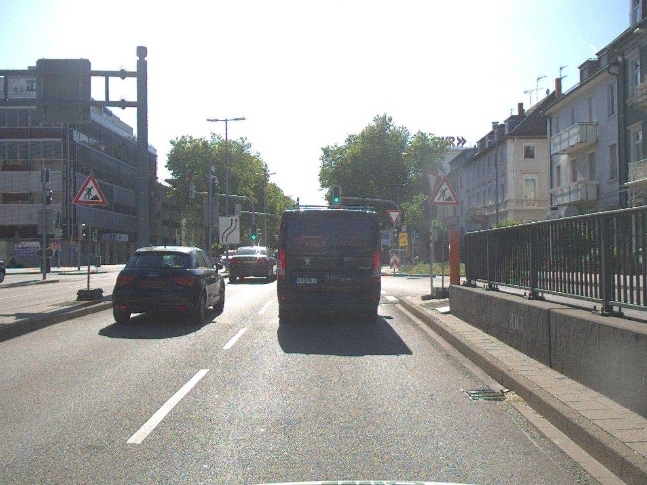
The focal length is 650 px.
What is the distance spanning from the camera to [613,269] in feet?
21.6

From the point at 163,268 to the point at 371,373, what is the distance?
5.34m

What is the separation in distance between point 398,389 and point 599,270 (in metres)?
2.52

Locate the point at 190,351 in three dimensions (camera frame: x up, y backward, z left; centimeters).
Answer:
(-148, -931, 189)

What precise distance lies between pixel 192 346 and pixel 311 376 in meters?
2.86

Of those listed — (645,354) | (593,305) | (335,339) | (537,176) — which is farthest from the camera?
(537,176)

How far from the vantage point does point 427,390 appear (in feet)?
22.8

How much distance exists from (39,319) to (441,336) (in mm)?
7140

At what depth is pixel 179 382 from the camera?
23.7 ft

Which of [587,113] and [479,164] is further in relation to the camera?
[479,164]

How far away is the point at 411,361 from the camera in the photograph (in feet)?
28.8

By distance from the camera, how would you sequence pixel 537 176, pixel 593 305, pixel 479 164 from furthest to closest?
pixel 479 164
pixel 537 176
pixel 593 305

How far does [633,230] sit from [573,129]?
38.2 metres

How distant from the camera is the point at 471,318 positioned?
37.9 feet

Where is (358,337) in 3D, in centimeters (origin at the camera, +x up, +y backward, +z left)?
(-150, -1084, -58)

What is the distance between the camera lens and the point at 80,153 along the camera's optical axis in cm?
7128

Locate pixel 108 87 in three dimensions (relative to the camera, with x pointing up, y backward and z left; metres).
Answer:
(4.70, -20.89, 6.85)

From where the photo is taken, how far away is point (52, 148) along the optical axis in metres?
69.1

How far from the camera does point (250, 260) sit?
87.5 feet

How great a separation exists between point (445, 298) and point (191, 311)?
21.8 feet

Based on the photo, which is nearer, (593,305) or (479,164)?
(593,305)

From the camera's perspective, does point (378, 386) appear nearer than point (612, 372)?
No

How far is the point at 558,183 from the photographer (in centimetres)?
4810
